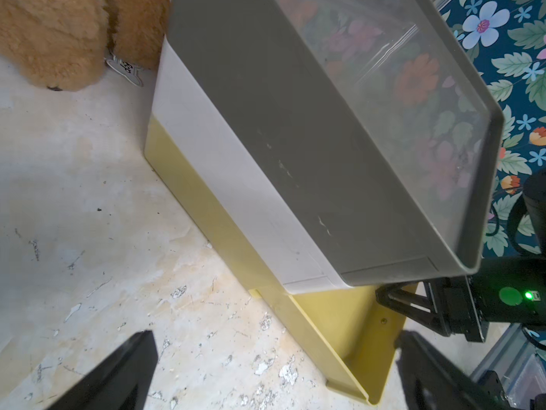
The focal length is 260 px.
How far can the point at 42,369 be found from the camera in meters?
0.195

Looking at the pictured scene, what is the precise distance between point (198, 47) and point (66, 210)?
0.185 meters

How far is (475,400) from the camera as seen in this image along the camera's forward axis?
61mm

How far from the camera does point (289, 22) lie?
101mm

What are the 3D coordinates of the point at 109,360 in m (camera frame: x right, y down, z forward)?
(-0.049, 0.043, 0.079)

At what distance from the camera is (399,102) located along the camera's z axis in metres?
0.145

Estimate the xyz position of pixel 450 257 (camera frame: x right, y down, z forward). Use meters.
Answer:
(0.076, 0.021, 0.108)

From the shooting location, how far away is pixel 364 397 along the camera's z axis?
0.826 feet

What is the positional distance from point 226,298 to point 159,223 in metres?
0.100

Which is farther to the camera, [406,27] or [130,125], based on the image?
[130,125]

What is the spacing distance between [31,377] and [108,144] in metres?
0.186

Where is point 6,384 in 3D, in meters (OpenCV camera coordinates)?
(-0.183, 0.116, 0.184)

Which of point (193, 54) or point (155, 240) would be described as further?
point (155, 240)

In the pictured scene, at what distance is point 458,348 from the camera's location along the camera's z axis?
0.440 m

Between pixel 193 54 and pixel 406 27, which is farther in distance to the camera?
pixel 406 27

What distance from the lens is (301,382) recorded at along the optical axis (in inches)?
11.24

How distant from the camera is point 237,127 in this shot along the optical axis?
0.153 metres

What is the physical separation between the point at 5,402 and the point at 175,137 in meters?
0.206

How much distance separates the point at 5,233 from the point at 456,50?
401 mm

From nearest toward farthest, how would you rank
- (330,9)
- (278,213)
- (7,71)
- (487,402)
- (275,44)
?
(487,402)
(275,44)
(330,9)
(278,213)
(7,71)

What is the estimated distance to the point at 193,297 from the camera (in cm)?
25.8

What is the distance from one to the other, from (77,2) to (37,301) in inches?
8.19

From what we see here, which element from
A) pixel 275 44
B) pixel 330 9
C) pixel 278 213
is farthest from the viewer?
pixel 278 213
